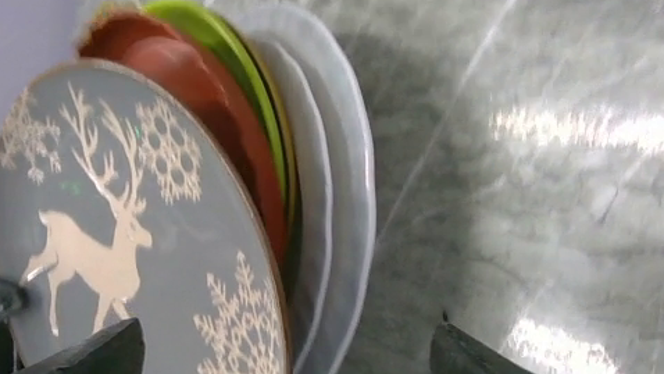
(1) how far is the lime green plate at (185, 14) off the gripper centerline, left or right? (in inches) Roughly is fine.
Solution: Left: 2in
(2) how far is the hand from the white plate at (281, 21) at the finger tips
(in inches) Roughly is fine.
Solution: 6in
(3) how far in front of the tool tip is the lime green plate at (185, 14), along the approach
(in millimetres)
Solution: 160mm
